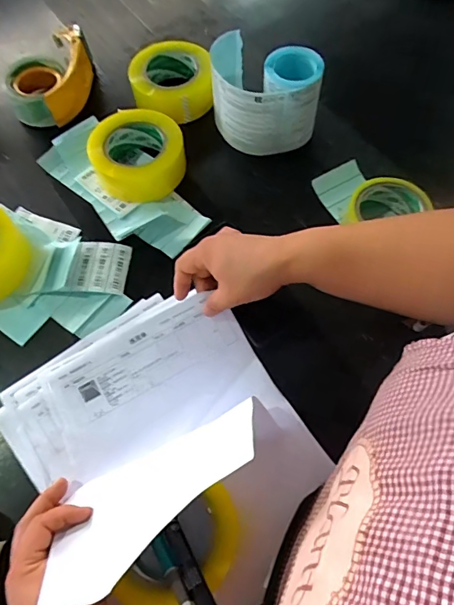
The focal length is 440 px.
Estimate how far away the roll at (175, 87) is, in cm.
66.2
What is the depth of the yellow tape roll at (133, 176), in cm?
59.9
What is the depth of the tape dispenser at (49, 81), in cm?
67.2
